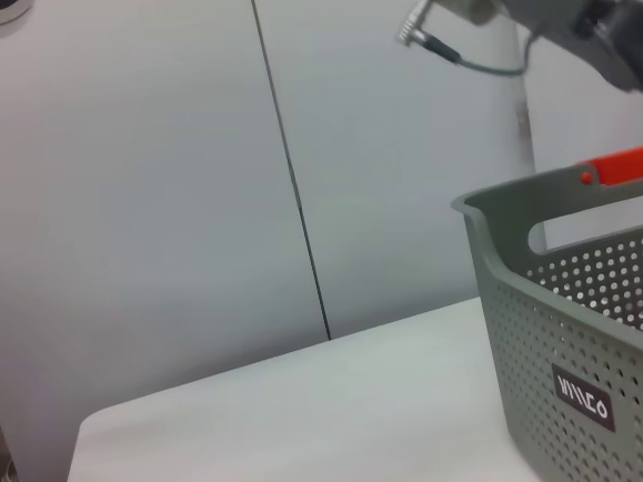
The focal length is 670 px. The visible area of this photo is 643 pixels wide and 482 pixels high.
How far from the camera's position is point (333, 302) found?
2.766ft

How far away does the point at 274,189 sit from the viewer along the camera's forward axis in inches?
31.32

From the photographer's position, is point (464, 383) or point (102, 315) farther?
point (102, 315)

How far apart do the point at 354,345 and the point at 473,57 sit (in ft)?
1.212

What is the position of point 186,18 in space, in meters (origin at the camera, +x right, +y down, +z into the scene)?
(-0.147, -0.242, 0.733)

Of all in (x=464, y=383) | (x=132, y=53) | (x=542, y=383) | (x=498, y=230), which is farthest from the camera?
(x=132, y=53)

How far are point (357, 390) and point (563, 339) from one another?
33.4 cm

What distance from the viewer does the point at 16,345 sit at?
2.556 feet

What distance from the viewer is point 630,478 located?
0.343m

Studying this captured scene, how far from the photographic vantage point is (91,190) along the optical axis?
2.488 ft

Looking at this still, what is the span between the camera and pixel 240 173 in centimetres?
78.4

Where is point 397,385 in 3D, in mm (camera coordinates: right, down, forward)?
(74, 143, 665)

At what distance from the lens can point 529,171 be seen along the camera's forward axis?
84.4 cm

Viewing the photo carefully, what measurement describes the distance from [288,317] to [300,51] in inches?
12.53

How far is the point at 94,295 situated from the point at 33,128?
0.653 feet

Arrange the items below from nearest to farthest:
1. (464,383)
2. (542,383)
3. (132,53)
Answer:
(542,383) → (464,383) → (132,53)

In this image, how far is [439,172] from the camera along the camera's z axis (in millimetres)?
828

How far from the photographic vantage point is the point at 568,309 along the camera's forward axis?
351mm

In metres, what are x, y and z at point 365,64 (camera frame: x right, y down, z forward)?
(0.051, -0.204, 0.780)

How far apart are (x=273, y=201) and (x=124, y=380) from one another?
280 mm

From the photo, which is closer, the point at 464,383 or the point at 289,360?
the point at 464,383

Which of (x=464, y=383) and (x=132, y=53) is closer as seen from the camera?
(x=464, y=383)

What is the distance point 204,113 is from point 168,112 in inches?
1.58
